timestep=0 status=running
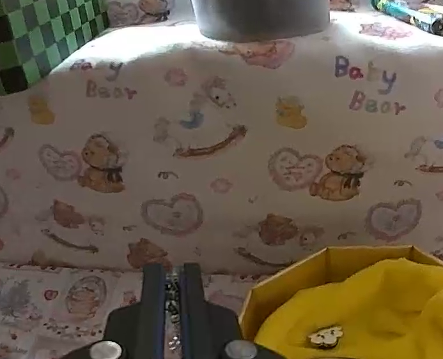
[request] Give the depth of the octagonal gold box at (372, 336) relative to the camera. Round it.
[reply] Maybe 17 cm.
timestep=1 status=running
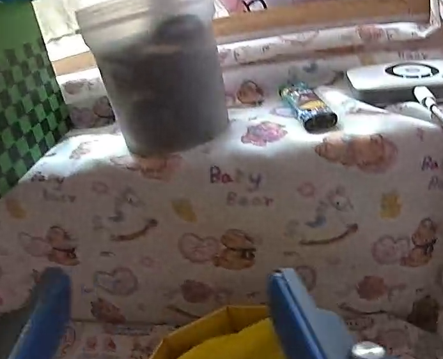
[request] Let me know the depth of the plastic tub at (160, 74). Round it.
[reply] 23 cm.
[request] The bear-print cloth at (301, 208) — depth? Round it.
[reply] About 23 cm from the camera.
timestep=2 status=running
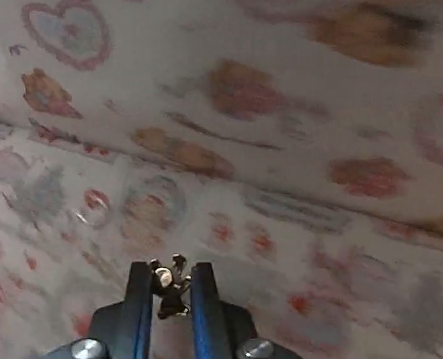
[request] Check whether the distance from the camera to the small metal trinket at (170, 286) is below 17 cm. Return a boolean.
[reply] True
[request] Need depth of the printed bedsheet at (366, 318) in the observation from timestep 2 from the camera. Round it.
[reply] Looks like 13 cm.
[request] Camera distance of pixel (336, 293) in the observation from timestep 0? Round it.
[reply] It's about 19 cm away.
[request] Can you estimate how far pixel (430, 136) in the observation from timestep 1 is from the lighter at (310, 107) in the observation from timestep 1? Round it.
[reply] Roughly 8 cm in a straight line.
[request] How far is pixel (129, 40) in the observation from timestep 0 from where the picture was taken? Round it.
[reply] The camera is 20 cm from pixel (129, 40) in the observation from timestep 0.
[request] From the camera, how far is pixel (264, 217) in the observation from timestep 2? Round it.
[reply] Estimated at 15 cm.
